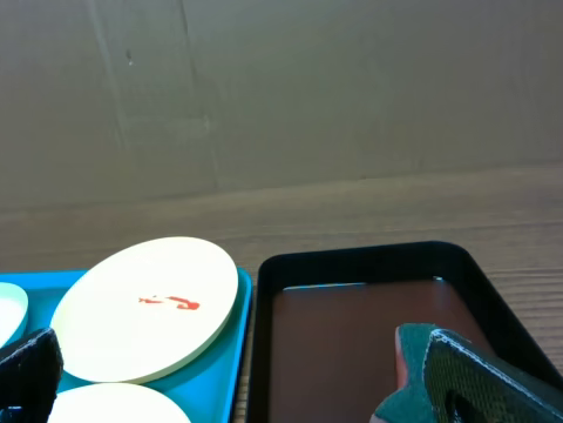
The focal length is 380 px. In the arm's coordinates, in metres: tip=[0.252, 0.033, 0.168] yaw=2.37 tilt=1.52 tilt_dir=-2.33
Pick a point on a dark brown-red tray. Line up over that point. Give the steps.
Dark brown-red tray: at (339, 341)
Where the gripper would land: below the picture
Error right in the picture ~ 0.053 m
Error up in the picture ~ 0.163 m
Picture right, in the arm's axes = (cos(yaw), sin(yaw)) = (cos(2.37), sin(2.37)) = (-0.717, 0.697)
Picture up, in the arm's axes = (-sin(yaw), cos(yaw)) = (-0.697, -0.717)
Move = error right * picture right + error up * picture up = 0.053 * (-0.717, 0.697) + 0.163 * (-0.697, -0.717) = (-0.152, -0.080) m
New position = tip + move = (0.252, 0.033) + (-0.152, -0.080) = (0.100, -0.047) m
Distance to move = sqrt((-0.152)**2 + (-0.080)**2) = 0.172 m
Lined up before moving (within 0.02 m)? 0.172 >= 0.02, so no
